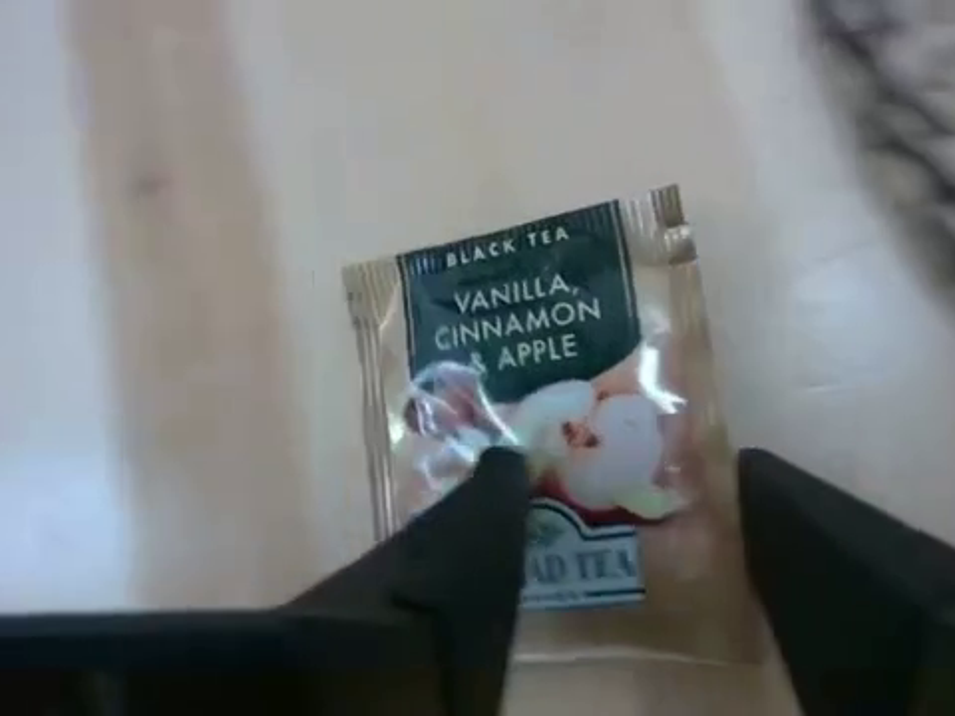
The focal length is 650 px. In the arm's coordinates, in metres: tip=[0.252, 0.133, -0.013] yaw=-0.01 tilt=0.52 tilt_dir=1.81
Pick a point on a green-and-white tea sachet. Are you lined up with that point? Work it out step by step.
Green-and-white tea sachet: pixel (540, 406)
Spot straight below the gripper: (633, 472)
Offset right in the image: about -0.014 m
Offset up in the image: about 0.010 m
Image right, in the arm's axes = (cos(yaw), sin(yaw)) = (cos(-0.01), sin(-0.01)) = (1.000, -0.010)
Image up, in the arm's axes = (-sin(yaw), cos(yaw)) = (0.010, 1.000)
Move = offset right * image right + offset up * image up = -0.014 * (1.000, -0.010) + 0.010 * (0.010, 1.000) = (-0.014, 0.010) m
New position = tip + move = (0.252, 0.133) + (-0.014, 0.010) = (0.238, 0.143) m
Distance to move = sqrt((-0.014)^2 + 0.010^2) = 0.017 m
Lined up (within 0.02 m)? 0.017 < 0.02, so yes
